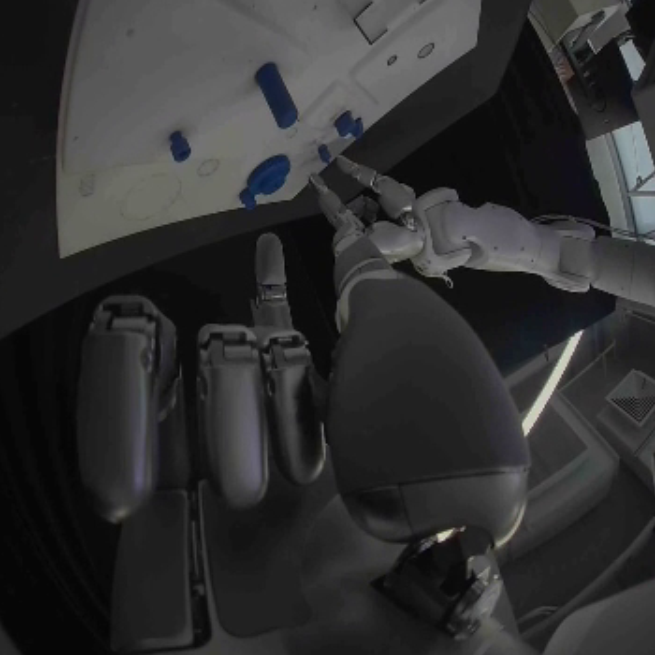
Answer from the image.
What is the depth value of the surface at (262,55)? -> 4.7 inches
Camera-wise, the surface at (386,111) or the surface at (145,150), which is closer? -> the surface at (145,150)
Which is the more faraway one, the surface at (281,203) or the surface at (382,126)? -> the surface at (281,203)
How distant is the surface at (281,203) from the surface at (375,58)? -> 11.4 inches
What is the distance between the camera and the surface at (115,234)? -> 7.5 inches
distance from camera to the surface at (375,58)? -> 7.3 inches
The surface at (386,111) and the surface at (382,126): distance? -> 2.2 inches
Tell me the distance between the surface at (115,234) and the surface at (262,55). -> 7.7 inches
